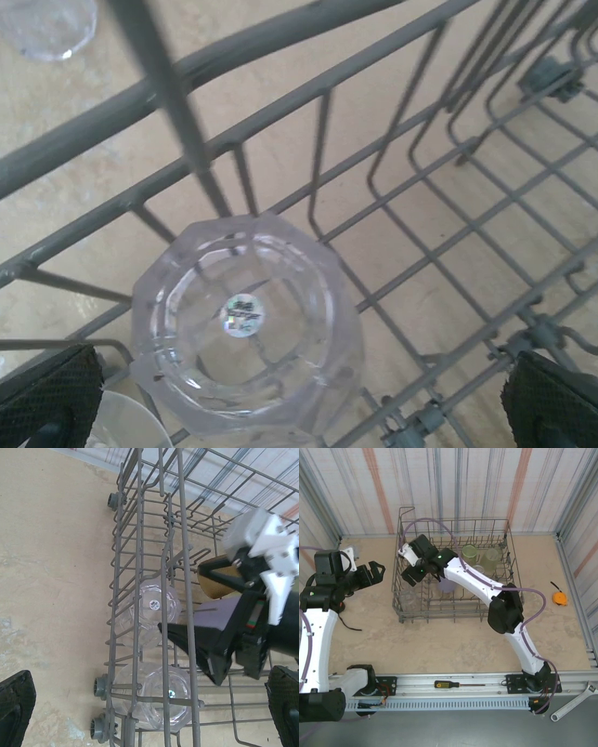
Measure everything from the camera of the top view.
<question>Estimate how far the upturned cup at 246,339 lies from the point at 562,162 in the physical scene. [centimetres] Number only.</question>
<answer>21.1</answer>
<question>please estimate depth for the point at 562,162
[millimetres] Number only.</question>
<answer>237</answer>
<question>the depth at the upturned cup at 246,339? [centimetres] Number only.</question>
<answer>12.1</answer>
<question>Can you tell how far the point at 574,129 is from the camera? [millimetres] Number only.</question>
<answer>250</answer>
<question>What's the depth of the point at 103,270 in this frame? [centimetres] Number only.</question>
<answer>25.8</answer>
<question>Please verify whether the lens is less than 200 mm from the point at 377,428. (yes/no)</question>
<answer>no</answer>
